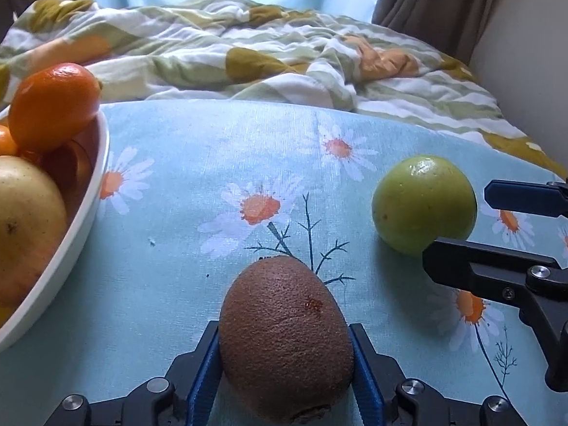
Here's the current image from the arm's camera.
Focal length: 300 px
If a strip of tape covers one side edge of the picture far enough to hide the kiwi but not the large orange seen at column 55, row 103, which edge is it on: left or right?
right
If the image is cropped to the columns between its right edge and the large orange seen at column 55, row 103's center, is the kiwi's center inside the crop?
yes
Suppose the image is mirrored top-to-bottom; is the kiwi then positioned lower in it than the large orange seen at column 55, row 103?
no
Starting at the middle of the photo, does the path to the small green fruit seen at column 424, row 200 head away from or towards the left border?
away from
